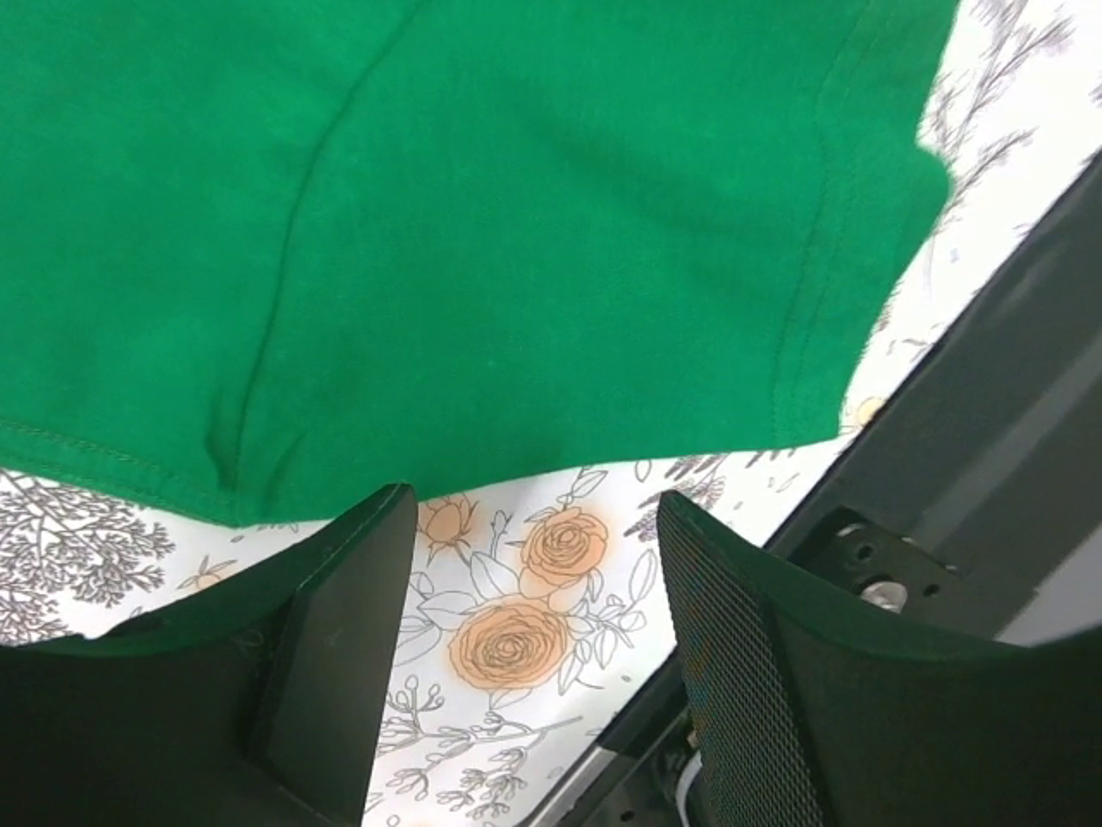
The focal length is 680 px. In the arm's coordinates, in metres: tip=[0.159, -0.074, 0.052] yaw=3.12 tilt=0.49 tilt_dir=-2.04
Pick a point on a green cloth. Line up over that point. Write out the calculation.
Green cloth: pixel (334, 248)
Going straight down, the gripper lands at: (501, 428)
Gap right in the image: about -0.038 m
Gap up in the image: about 0.049 m
Image right, in the arm's axes = (cos(yaw), sin(yaw)) = (cos(3.12), sin(3.12)) = (-1.000, 0.022)
Image up, in the arm's axes = (-sin(yaw), cos(yaw)) = (-0.022, -1.000)
Move = gap right * image right + gap up * image up = -0.038 * (-1.000, 0.022) + 0.049 * (-0.022, -1.000) = (0.037, -0.050) m
Target = tip + move = (0.159, -0.074) + (0.037, -0.050) = (0.196, -0.124) m
Distance to move = sqrt(0.037^2 + (-0.050)^2) = 0.062 m
Already lined up (within 0.02 m)? 0.062 >= 0.02, so no
